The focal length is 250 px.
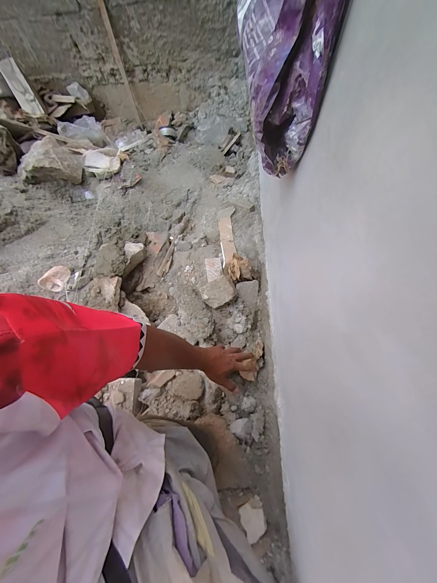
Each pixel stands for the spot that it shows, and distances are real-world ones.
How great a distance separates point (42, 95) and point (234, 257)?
1.323 meters

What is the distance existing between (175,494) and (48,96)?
1.696 m

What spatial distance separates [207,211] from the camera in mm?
1059

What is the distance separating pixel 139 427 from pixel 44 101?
1628 millimetres

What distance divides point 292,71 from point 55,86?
1578 mm

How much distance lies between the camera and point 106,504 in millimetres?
280

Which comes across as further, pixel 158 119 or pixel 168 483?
pixel 158 119

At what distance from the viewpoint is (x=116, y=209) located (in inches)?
41.45

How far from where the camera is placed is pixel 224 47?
102.7 centimetres

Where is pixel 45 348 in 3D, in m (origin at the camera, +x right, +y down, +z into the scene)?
(-0.138, 0.045, 0.199)

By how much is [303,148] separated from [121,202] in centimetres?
93.5

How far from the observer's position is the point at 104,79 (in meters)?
1.193

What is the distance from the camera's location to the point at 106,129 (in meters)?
1.222

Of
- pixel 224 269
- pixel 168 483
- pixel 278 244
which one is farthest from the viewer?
pixel 224 269

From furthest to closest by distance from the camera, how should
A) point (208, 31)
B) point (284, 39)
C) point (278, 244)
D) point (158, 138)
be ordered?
point (158, 138), point (208, 31), point (278, 244), point (284, 39)

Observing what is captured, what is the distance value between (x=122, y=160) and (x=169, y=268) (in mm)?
542

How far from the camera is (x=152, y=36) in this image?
1.014m

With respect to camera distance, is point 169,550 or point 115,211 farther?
point 115,211

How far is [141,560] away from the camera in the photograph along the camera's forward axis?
0.313 m

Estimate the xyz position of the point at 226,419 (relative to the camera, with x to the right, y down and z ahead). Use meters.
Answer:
(0.023, 0.341, 0.663)

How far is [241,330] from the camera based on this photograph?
2.690ft

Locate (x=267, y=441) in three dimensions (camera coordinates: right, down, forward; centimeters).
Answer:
(12.3, 37.6, 62.2)

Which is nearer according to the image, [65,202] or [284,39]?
[284,39]
